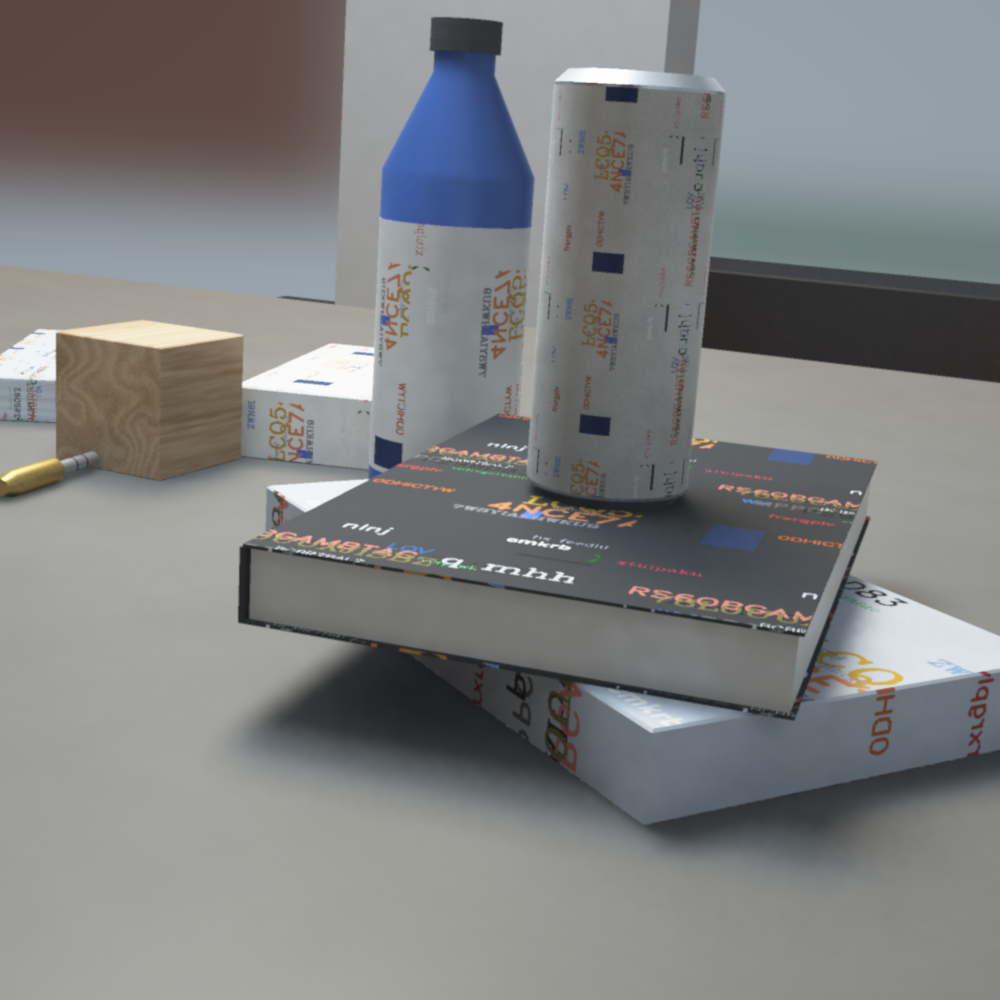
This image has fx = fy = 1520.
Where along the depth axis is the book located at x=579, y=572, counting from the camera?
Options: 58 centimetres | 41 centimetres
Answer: 41 centimetres
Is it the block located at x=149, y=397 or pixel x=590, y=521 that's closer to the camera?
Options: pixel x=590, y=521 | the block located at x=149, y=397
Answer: pixel x=590, y=521
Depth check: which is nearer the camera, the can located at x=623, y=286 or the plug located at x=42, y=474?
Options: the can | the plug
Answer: the can
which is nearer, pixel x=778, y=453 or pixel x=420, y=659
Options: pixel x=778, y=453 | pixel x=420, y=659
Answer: pixel x=420, y=659
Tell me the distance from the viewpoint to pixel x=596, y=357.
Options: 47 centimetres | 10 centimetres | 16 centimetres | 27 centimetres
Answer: 47 centimetres
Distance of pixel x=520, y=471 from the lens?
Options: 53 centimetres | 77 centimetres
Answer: 53 centimetres
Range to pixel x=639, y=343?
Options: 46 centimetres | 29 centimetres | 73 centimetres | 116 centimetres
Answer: 46 centimetres
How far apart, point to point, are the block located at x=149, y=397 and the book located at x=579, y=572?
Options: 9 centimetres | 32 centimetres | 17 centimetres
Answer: 32 centimetres
